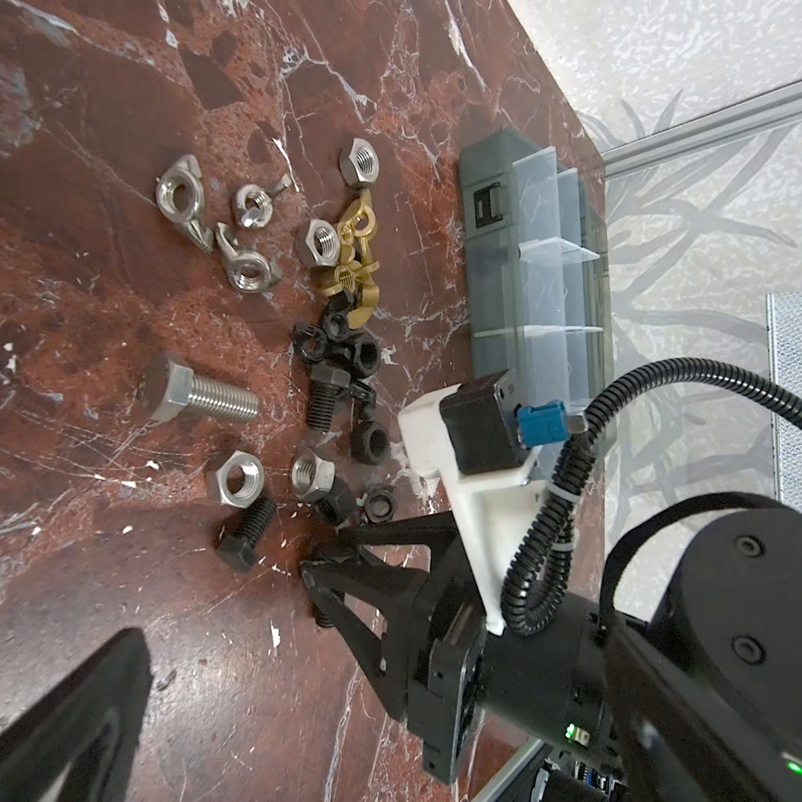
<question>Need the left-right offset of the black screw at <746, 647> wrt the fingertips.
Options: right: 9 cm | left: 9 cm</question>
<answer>right: 9 cm</answer>
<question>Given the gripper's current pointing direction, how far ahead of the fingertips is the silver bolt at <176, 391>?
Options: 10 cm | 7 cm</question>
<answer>10 cm</answer>
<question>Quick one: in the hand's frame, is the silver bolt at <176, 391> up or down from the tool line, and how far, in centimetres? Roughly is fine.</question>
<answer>up: 1 cm</answer>
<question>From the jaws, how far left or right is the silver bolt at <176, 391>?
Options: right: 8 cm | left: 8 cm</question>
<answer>left: 8 cm</answer>
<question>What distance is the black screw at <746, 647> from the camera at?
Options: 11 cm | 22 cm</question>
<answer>11 cm</answer>
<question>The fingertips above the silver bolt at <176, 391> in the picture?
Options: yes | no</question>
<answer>no</answer>
